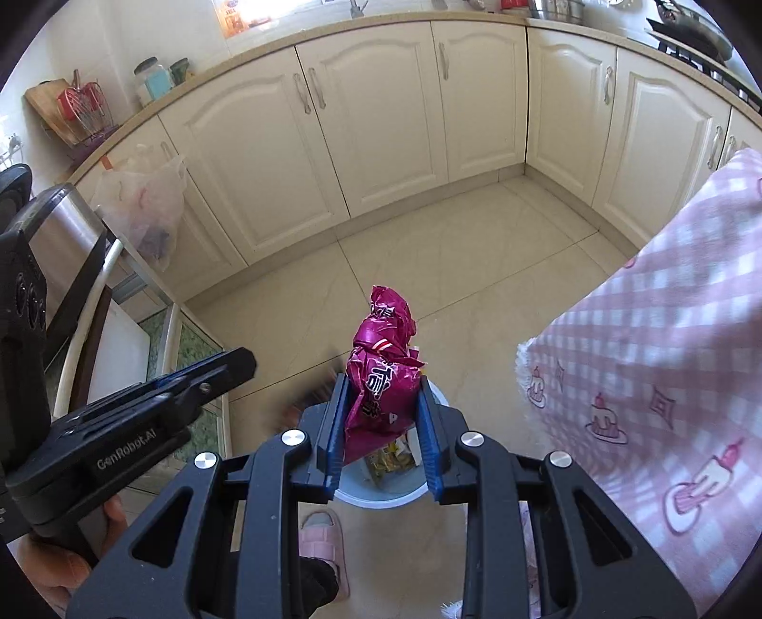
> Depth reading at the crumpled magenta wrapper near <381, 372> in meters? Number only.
0.109
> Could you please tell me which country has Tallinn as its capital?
Estonia
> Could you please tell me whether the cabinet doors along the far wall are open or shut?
Shut
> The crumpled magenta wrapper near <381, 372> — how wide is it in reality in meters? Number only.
0.030
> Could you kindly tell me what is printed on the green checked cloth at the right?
The checked cloth is actually purple and white rather than green, and it is printed with pink cake-like designs and diamond shapes.
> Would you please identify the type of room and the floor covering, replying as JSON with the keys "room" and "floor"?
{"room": "kitchen", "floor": "tiles"}
